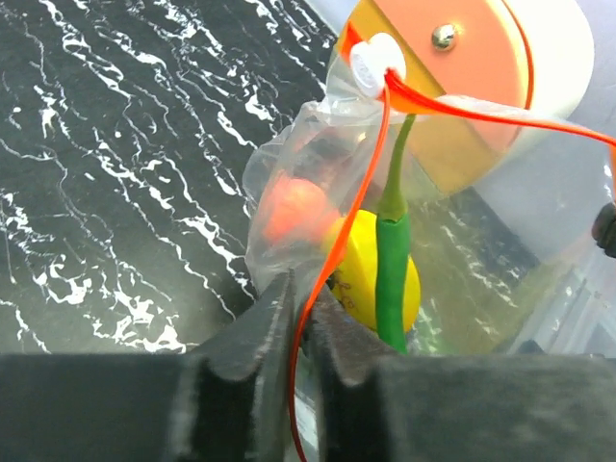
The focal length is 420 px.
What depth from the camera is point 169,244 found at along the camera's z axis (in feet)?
1.291

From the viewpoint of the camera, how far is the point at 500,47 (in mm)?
339

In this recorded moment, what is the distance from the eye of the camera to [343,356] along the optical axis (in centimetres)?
7.8

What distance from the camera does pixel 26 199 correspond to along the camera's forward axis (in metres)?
0.358

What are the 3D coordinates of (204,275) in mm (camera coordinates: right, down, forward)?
(-98, 42, 394)

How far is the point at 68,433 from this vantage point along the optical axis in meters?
0.030

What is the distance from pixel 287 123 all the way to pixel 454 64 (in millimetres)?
225

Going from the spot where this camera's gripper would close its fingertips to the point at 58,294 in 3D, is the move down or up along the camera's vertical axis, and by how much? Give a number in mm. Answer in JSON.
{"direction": "down", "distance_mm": 31}

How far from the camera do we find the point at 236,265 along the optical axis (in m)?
0.413

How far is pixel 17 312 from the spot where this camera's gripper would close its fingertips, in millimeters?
281

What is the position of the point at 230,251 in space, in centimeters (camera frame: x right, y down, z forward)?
(-7.7, 2.1, 41.7)

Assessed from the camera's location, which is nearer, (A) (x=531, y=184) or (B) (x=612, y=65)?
(B) (x=612, y=65)

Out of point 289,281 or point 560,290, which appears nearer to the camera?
point 289,281

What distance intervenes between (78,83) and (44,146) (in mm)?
90

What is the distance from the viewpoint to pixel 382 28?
0.418 meters

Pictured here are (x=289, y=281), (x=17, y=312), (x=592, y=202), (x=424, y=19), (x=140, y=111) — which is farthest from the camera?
(x=592, y=202)

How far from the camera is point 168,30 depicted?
1.714ft

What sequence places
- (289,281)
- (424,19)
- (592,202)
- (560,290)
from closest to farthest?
1. (289,281)
2. (424,19)
3. (592,202)
4. (560,290)

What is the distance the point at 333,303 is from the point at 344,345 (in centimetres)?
3.1

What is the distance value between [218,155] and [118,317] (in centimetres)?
20.5

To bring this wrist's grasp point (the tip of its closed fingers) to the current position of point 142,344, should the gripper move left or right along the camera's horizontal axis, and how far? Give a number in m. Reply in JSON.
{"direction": "left", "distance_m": 0.135}

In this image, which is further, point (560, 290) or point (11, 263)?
point (560, 290)

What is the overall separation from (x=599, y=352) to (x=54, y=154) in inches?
28.63

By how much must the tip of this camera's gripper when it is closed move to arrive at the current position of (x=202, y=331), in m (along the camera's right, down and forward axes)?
(-0.091, 0.070, 0.220)

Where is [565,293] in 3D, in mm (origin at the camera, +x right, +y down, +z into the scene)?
(382, 92, 613)

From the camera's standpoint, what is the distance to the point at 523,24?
33.9 cm

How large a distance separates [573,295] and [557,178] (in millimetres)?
179
